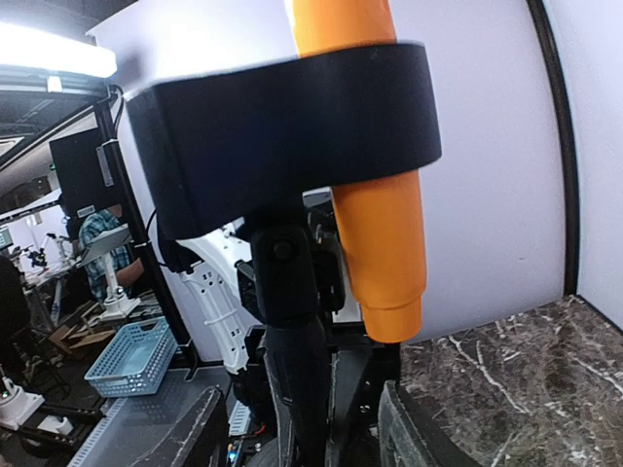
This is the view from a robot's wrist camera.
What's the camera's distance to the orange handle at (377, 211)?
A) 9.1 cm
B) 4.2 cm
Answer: A)
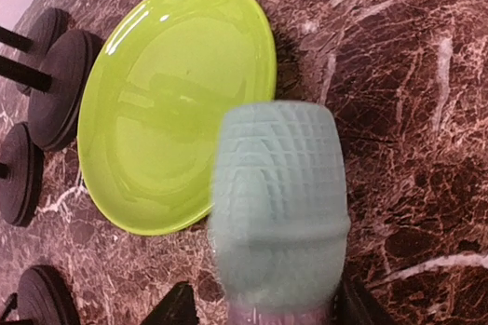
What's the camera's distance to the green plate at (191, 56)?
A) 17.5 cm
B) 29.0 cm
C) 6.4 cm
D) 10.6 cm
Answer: A)
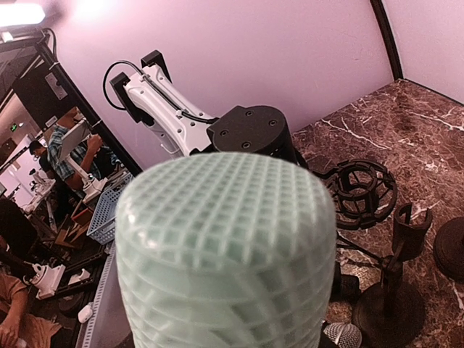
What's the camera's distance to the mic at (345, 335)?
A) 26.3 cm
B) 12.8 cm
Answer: A)
